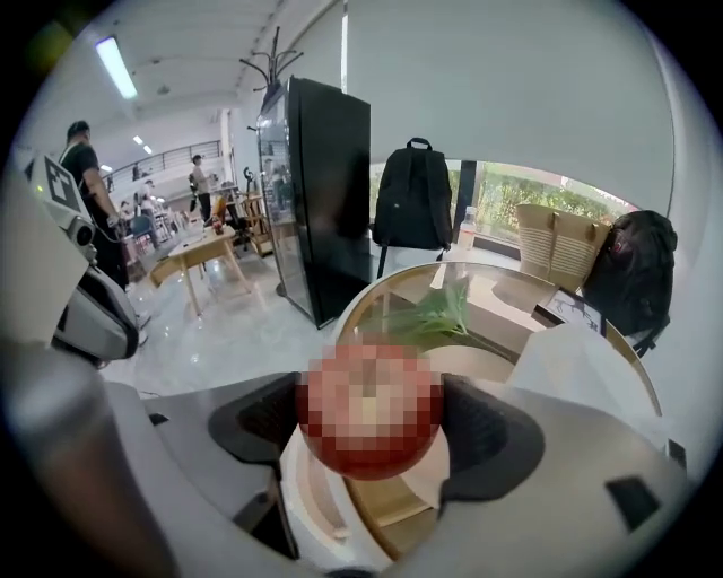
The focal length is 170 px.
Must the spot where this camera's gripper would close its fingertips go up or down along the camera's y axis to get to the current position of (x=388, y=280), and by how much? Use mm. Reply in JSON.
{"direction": "up", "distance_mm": 76}

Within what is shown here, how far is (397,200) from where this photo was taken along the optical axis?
28.21 inches

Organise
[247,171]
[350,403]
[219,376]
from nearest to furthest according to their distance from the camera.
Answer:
[350,403], [219,376], [247,171]

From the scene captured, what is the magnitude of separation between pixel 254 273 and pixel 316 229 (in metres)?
1.307

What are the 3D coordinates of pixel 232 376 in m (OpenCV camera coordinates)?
(-0.612, 0.393, 0.629)

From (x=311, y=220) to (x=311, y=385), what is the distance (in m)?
0.691

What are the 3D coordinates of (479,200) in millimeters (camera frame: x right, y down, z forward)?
(589, -468, 720)

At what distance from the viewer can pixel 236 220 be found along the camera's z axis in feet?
7.520

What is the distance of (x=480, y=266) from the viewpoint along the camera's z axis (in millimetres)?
423

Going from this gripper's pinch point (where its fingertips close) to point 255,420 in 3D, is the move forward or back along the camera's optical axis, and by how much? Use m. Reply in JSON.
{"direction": "back", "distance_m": 0.058}

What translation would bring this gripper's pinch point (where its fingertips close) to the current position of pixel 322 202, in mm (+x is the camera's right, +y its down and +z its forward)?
(-167, -424, 548)

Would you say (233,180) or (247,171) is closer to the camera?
(247,171)

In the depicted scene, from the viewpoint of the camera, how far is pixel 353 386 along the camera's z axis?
0.226ft

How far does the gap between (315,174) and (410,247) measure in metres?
0.518

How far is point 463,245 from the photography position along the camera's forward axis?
0.687 metres

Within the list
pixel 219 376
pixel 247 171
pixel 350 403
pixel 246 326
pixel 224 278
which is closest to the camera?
pixel 350 403

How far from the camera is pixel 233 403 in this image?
0.148ft

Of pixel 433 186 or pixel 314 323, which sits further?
pixel 314 323

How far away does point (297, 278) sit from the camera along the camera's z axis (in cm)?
83.2

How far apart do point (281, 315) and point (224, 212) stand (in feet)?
6.118

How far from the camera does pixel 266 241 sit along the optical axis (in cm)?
201.4

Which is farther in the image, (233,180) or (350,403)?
(233,180)

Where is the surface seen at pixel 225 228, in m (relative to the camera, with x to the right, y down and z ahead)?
(-1.168, -0.531, 1.160)

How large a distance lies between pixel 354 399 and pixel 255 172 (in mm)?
3274

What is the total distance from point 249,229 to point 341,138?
2.630 m

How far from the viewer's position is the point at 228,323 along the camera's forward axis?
37.17 inches

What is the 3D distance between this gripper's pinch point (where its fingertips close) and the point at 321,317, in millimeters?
818
